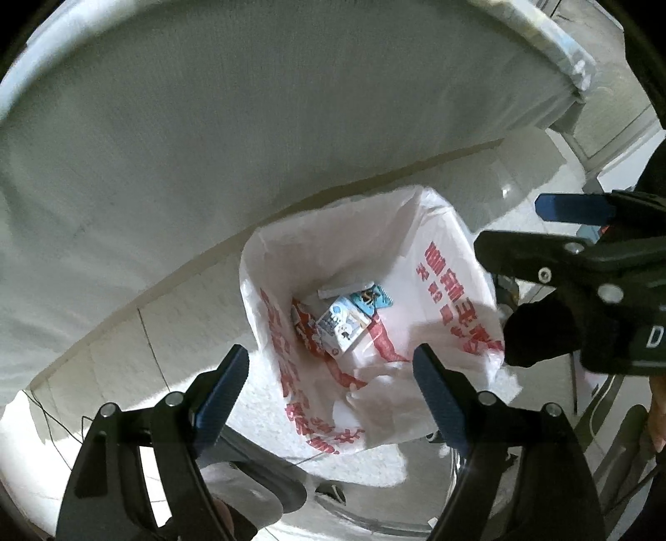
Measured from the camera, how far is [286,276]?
0.314 meters

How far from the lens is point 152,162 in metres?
0.103

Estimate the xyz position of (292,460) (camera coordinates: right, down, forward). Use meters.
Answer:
(-0.068, 0.327, 0.376)

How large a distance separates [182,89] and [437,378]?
160 millimetres

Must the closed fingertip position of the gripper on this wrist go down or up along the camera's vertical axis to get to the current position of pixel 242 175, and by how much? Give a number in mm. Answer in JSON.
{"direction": "up", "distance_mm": 111}

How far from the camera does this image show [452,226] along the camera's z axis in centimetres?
24.5

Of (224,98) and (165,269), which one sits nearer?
(224,98)

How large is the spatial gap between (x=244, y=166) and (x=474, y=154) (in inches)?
25.70

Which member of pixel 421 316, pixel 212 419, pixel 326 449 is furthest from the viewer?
pixel 421 316

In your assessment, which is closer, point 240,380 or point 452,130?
point 240,380

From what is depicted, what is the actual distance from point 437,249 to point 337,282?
0.548 feet

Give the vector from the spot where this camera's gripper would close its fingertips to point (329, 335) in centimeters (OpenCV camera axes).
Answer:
(-0.1, 4.9, 25.3)

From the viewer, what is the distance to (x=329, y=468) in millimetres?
376

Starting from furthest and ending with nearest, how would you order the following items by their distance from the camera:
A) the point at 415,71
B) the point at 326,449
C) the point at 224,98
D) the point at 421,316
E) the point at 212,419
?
the point at 421,316 > the point at 326,449 > the point at 415,71 > the point at 224,98 > the point at 212,419

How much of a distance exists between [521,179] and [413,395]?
28.43 inches

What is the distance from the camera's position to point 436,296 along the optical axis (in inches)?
12.38

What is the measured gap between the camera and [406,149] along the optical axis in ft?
0.819

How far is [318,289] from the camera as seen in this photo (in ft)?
1.301

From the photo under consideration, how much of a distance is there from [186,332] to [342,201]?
0.369 meters

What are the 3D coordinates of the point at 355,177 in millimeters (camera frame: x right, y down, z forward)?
(28, -112, 264)

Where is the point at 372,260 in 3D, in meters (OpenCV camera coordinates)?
(0.061, -0.029, 0.369)

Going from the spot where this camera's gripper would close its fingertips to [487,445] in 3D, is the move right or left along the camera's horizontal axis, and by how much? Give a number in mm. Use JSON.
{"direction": "right", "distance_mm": 43}

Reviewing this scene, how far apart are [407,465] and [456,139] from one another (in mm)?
557

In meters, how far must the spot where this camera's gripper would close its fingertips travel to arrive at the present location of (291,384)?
0.110

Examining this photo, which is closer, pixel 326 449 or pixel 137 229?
pixel 137 229

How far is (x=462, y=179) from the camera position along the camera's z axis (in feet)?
1.725

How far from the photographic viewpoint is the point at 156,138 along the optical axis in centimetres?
9.1
